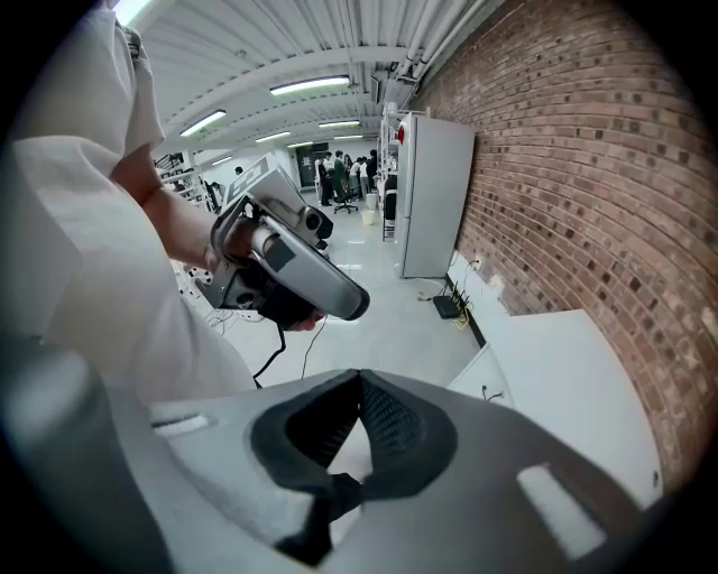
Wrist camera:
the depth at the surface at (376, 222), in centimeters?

344 cm.

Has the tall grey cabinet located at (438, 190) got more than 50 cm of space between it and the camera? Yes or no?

Yes.

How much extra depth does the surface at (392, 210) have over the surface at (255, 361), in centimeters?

135 cm.

